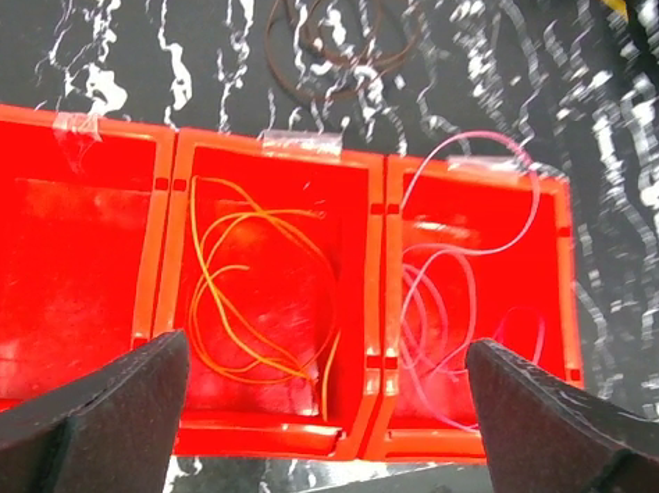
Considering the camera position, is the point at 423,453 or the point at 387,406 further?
the point at 423,453

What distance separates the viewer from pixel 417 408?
36.3cm

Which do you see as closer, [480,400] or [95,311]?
[480,400]

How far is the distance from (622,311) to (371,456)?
24.0 cm

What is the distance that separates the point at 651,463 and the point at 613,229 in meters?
0.415

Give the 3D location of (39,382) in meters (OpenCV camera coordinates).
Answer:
(-0.177, 0.083, 0.327)

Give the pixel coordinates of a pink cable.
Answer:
(462, 290)

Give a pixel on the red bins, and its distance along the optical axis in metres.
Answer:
[371,360], 0.290 metres

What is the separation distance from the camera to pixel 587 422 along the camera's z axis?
87 millimetres

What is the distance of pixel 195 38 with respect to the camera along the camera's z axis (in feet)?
1.371

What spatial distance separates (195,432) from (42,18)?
1.038 feet

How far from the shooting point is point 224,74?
41.4 centimetres

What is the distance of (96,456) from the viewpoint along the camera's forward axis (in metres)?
0.088

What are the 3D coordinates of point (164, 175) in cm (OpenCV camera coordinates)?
(-9.0, -3.8, 30.0)

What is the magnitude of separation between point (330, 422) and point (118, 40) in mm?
312

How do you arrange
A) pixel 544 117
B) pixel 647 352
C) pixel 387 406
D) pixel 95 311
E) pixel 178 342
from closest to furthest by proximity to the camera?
1. pixel 178 342
2. pixel 387 406
3. pixel 95 311
4. pixel 647 352
5. pixel 544 117

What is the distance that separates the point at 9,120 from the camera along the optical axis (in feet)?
0.960

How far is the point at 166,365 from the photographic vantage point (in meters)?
0.127

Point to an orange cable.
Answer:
[260,290]

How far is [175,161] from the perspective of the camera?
303 mm
